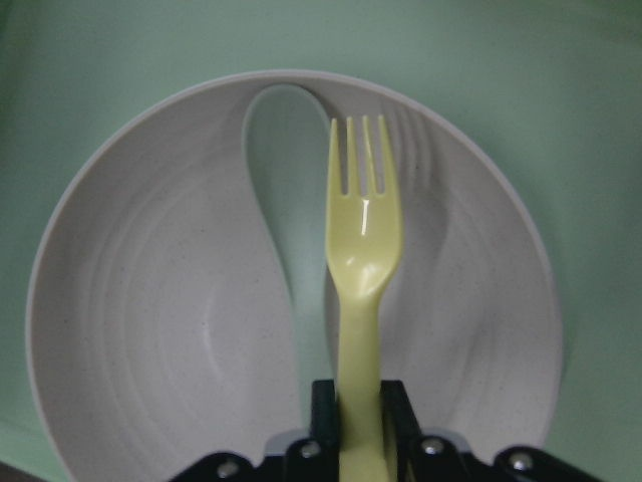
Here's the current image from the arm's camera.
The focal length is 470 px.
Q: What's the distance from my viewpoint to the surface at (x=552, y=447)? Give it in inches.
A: It's roughly 7.5in from the lens.
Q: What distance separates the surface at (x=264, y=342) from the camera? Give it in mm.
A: Roughly 195mm.
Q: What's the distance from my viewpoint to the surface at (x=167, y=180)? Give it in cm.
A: The depth is 19.1cm.
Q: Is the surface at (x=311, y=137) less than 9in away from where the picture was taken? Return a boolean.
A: True
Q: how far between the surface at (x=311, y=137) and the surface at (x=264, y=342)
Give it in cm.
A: About 8.6cm.
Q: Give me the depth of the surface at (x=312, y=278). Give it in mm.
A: About 188mm.
